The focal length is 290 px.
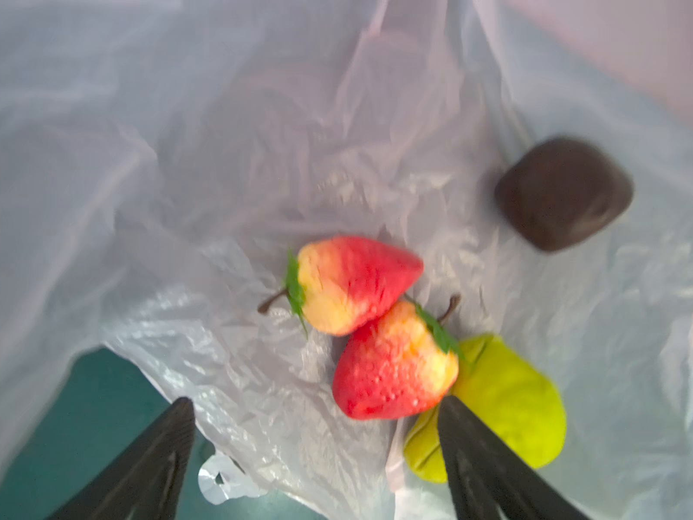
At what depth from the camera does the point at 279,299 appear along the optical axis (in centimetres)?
17.5

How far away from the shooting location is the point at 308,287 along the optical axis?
154 mm

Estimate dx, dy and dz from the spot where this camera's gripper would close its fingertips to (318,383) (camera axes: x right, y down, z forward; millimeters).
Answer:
(-8, 24, 92)

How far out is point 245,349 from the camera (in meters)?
0.171

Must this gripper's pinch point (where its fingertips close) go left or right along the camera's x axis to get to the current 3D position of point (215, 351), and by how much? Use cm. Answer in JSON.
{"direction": "left", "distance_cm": 6.7}

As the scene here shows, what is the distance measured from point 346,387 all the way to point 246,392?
0.061 meters

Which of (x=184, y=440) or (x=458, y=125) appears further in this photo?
(x=458, y=125)

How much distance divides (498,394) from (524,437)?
23 millimetres

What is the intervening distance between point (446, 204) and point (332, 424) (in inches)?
6.02

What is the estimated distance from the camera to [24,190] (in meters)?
0.135

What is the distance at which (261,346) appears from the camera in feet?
0.570

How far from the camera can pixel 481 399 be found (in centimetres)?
16.6

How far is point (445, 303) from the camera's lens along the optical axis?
0.666 ft

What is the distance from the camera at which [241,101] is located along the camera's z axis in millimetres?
163

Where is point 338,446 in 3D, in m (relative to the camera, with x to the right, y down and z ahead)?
(-0.007, 0.112, 0.190)

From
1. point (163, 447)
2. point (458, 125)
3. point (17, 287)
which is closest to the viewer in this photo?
point (163, 447)

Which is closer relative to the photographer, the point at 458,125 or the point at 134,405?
the point at 134,405

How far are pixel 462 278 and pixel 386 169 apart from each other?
8.6cm

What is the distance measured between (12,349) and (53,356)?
20 millimetres

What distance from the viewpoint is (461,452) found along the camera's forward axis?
3.41 inches

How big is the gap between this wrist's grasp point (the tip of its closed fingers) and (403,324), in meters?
0.080

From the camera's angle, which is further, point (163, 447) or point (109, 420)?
point (109, 420)

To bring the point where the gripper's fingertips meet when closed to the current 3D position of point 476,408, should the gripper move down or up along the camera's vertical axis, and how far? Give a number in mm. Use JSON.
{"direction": "down", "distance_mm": 25}

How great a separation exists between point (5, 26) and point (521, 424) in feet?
1.080

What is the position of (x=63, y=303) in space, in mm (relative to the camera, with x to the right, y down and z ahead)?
(-155, 23, 144)

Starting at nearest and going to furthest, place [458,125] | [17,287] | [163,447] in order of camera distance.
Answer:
[163,447], [17,287], [458,125]

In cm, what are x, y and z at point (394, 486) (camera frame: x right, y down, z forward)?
(3.1, 14.2, 20.2)
